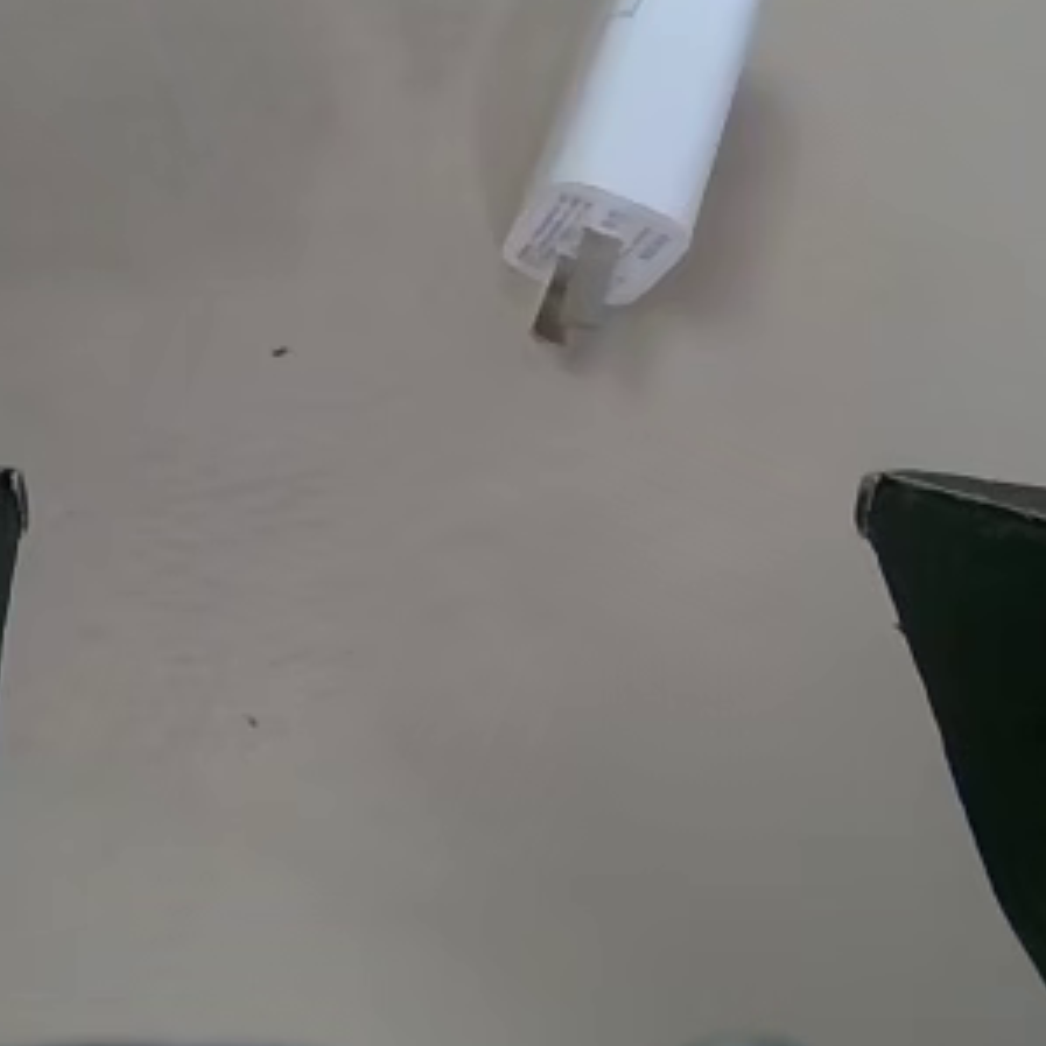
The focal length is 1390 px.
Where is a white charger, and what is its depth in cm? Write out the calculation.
Pixel: (606, 222)
Edges: (557, 119), (706, 182)
Apparent span = sqrt((706 - 557)^2 + (182 - 119)^2) = 162 px
Actual span ≈ 2.6 cm
Distance from the camera = focal length * actual span / apparent span = 1390 * 2.6 / 162 = 22.3 cm
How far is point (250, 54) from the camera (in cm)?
24.6
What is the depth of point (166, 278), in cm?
23.2
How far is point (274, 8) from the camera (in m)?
0.249
